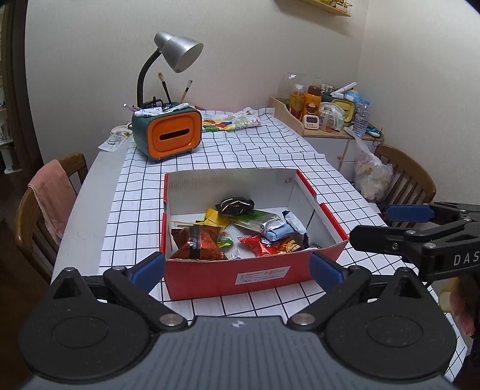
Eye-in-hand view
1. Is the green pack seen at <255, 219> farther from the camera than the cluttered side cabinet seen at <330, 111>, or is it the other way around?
cluttered side cabinet
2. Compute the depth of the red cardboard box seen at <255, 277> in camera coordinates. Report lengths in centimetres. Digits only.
32
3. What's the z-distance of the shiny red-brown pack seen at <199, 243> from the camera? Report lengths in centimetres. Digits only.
31
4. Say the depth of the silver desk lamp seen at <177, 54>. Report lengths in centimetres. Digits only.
61
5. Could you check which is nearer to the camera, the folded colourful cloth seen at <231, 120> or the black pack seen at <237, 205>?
black pack
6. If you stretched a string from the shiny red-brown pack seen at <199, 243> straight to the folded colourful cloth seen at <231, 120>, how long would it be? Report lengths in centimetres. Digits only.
74
